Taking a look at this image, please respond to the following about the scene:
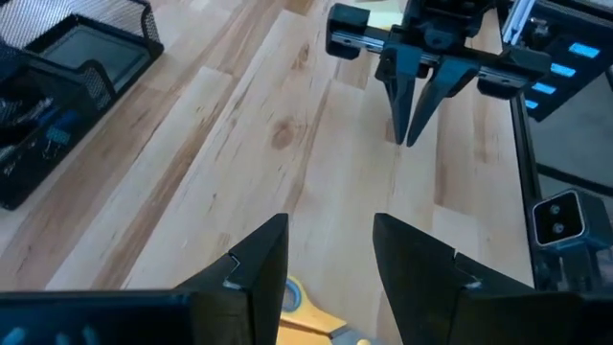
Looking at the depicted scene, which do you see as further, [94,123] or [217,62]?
[217,62]

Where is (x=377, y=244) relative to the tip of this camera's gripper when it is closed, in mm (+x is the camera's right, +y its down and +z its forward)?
(12, 4, -9)

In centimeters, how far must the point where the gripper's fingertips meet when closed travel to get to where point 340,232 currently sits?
16.7

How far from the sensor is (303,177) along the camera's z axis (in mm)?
292

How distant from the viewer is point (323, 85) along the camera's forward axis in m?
0.354

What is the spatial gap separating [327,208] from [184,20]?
286 millimetres

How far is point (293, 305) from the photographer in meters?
0.230

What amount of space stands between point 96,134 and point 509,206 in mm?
403

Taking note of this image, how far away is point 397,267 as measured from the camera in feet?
0.281

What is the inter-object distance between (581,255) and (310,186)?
9.24 inches

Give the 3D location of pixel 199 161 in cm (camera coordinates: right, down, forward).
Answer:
(-9.9, -1.2, 28.3)

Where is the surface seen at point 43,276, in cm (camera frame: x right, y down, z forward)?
(-19.0, 7.3, 22.0)

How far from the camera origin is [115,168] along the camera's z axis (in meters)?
0.266

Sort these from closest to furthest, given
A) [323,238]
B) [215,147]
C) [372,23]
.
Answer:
[323,238]
[215,147]
[372,23]

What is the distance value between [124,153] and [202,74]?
0.118m

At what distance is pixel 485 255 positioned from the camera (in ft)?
0.929

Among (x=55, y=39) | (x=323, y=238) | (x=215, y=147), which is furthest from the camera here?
(x=55, y=39)

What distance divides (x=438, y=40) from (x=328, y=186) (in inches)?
6.06

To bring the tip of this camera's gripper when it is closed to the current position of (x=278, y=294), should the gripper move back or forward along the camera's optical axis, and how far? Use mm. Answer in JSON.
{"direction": "back", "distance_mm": 26}

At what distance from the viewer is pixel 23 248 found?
0.226 meters

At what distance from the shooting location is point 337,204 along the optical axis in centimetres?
28.5

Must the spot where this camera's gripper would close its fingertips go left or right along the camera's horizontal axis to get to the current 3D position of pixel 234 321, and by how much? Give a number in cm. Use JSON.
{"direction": "left", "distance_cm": 2.2}

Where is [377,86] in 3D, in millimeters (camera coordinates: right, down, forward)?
(83, -105, 369)

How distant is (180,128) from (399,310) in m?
0.269

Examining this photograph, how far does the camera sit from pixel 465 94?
391mm

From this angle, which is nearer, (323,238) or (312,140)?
(323,238)

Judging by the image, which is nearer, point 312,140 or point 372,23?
point 312,140
